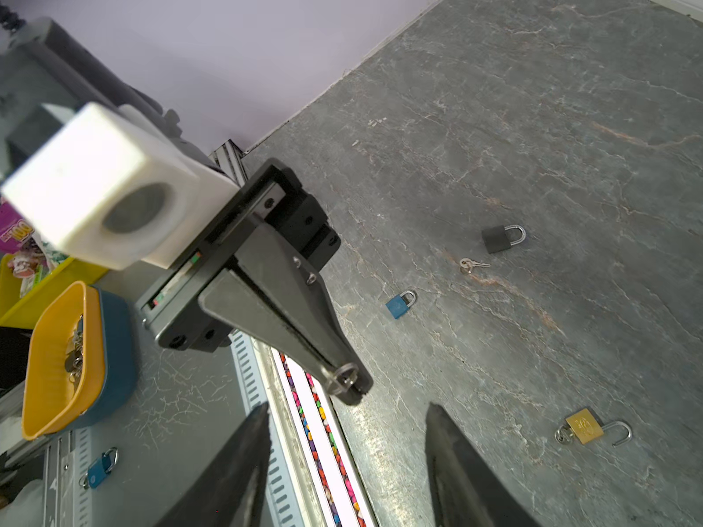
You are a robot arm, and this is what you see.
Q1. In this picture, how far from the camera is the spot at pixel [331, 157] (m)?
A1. roughly 0.572 meters

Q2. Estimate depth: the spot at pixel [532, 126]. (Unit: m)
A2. roughly 0.450 meters

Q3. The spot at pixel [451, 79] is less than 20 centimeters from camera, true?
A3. no

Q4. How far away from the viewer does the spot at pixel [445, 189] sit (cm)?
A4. roughly 46.8 centimeters

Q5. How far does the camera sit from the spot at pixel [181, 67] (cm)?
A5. roughly 54.4 centimeters

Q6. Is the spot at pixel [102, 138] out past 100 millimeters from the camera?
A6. no

